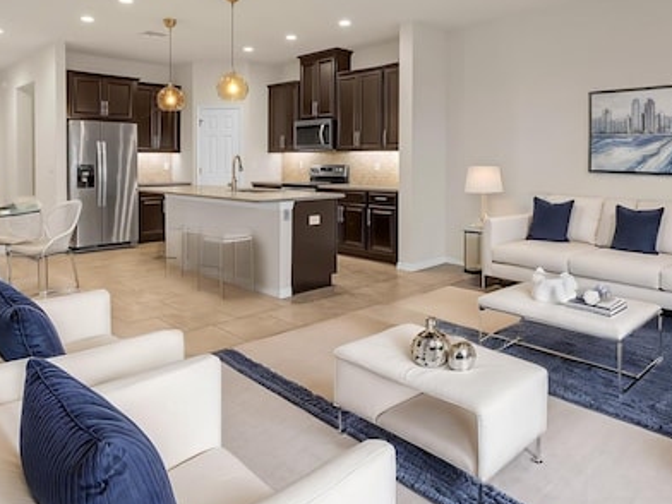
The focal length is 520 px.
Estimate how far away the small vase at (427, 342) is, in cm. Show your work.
Endpoints: (431, 317), (431, 368)
Real span: about 22.2 cm
Span in the image = 368 - 317 = 51 px
Distance from the camera = focal length * real span / span in the image = 520 * 22.2 / 51 = 226.4 cm
